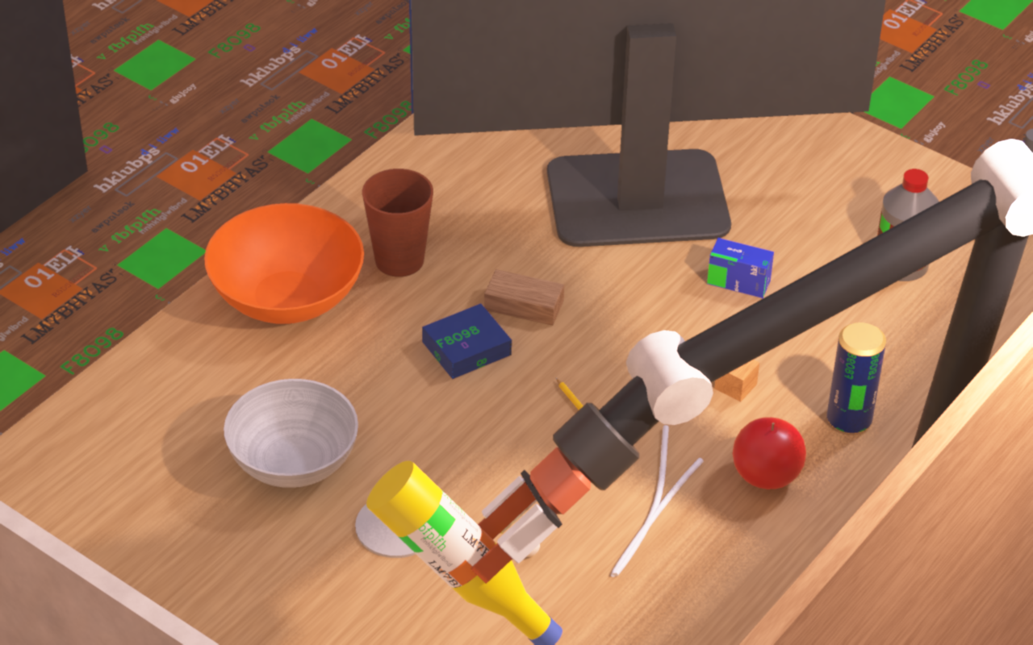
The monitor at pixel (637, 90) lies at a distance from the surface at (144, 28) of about 1.85 m.
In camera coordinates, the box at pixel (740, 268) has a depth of 2.83 m.
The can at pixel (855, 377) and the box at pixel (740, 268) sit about 0.27 m from each other.
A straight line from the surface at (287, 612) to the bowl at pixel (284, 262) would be 0.54 m long.
